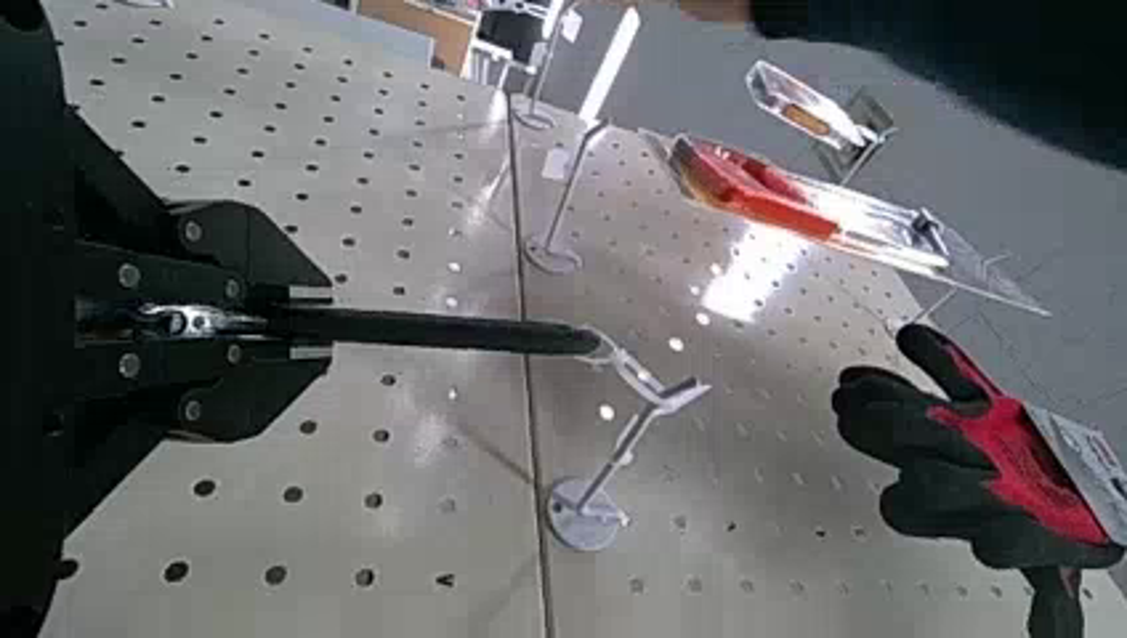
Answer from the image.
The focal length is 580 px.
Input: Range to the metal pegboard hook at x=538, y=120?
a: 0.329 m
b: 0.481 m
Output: b
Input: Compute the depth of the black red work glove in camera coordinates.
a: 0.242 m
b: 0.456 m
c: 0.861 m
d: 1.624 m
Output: a
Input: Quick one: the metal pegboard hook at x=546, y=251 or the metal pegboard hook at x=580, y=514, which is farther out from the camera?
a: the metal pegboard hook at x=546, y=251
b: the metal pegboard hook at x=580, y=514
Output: a
